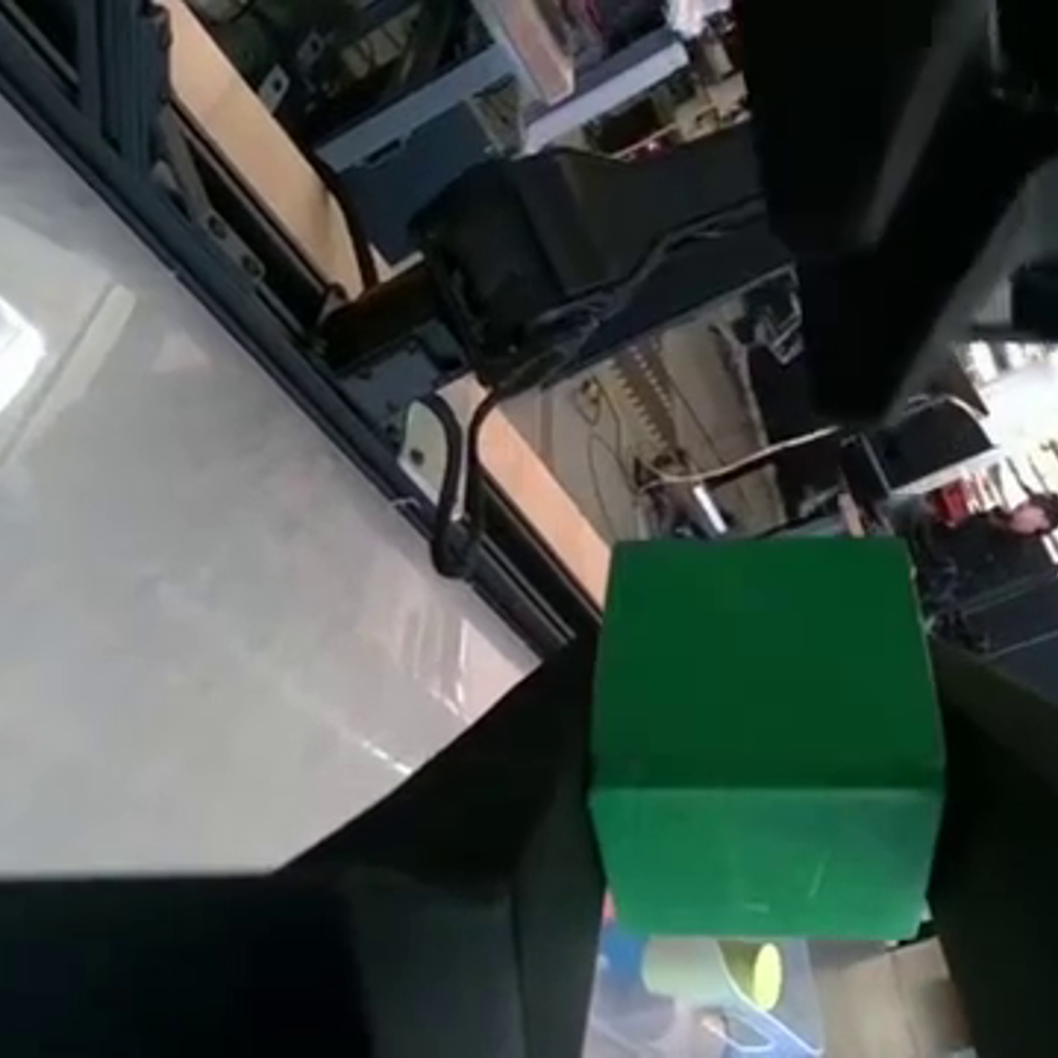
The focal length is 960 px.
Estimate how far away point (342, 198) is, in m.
0.55
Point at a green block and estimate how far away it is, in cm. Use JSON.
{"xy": [762, 724], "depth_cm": 8.6}
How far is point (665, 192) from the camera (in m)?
0.42
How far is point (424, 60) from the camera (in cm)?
163.9
